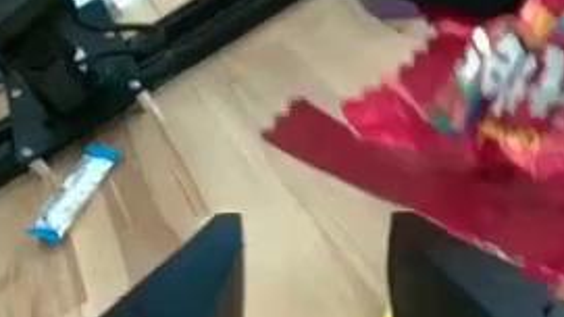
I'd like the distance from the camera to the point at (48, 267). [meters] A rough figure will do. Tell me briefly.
The range from the camera to the point at (48, 267) is 0.49 m.
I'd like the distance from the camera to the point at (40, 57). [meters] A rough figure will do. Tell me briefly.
The range from the camera to the point at (40, 57) is 0.54 m.
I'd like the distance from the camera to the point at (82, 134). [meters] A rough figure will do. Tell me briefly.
The range from the camera to the point at (82, 134) is 0.58 m.
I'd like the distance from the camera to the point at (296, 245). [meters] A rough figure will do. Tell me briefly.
The range from the camera to the point at (296, 245) is 0.42 m.
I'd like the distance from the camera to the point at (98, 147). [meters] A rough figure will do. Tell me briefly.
The range from the camera to the point at (98, 147) is 0.55 m.
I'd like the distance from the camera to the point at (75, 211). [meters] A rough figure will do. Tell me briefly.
The range from the camera to the point at (75, 211) is 0.51 m.
